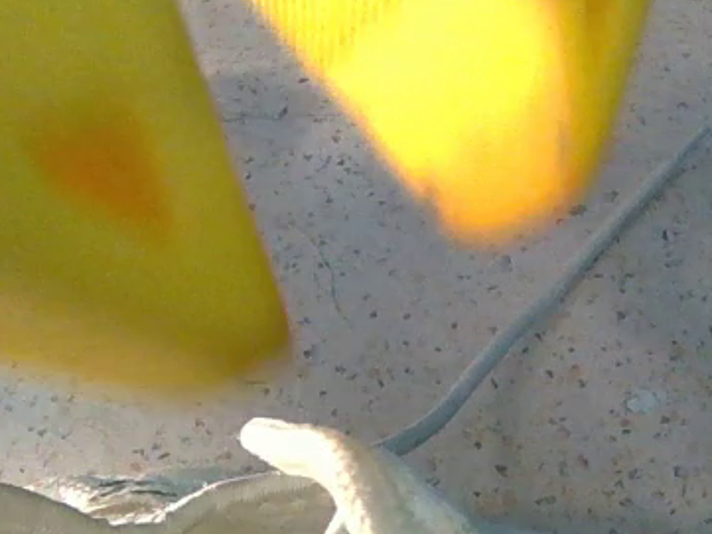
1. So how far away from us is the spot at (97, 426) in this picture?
Looks like 22.0 centimetres.
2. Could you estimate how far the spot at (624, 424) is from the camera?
The spot at (624, 424) sits about 18.9 centimetres away.
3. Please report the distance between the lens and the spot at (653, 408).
Approximately 19.0 centimetres.
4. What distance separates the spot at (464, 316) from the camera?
It's about 21.7 centimetres away.
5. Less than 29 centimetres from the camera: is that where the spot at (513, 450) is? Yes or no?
yes
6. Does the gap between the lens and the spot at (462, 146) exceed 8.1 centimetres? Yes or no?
no
